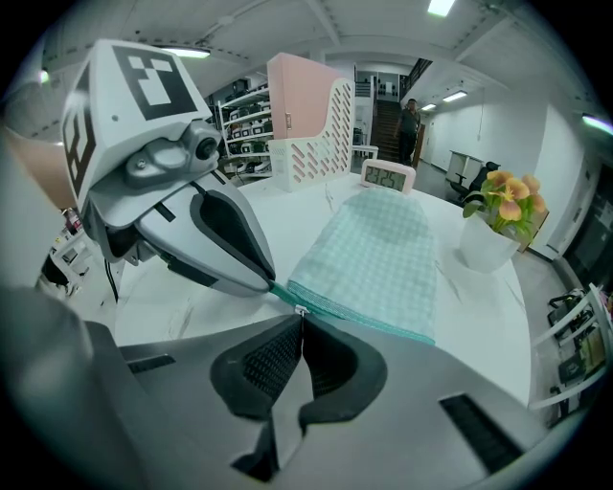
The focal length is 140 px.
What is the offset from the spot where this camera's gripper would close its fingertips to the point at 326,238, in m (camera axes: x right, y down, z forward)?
(0.030, -0.057, 0.050)

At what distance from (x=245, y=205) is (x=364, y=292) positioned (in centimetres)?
13.1

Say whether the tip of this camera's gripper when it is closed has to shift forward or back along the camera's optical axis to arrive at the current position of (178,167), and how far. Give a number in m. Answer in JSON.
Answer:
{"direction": "back", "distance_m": 0.040}

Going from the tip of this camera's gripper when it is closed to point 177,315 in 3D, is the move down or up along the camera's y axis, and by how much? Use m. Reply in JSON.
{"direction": "down", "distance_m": 0.026}

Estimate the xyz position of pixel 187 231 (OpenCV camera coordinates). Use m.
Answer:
(-0.070, -0.007, 0.072)

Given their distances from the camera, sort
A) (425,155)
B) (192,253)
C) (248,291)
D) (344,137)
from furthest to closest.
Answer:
(425,155) > (344,137) > (248,291) > (192,253)

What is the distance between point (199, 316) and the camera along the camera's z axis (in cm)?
11.8

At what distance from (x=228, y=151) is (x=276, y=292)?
3.980 m

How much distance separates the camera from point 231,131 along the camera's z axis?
104.94 inches

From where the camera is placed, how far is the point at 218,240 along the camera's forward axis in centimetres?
8.8

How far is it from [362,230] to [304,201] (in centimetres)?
17.6

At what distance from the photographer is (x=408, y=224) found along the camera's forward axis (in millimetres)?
152

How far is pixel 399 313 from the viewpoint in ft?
0.326

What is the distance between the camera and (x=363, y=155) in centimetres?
277.8

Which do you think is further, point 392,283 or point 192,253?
point 392,283

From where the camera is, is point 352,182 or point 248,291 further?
point 352,182

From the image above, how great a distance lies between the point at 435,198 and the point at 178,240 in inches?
21.26

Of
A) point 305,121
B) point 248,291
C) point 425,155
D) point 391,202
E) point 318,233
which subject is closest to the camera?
point 248,291

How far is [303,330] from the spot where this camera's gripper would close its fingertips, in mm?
17

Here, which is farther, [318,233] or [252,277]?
[318,233]

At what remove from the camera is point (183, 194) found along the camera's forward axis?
7.7 centimetres

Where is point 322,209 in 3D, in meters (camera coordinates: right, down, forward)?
(0.034, -0.066, 0.277)

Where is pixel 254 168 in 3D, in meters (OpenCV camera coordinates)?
(-1.151, -1.683, 2.988)

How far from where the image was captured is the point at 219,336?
0.060 m

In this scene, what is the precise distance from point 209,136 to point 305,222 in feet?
0.610

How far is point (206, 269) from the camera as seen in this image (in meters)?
0.076

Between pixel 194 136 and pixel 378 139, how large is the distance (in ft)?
16.367
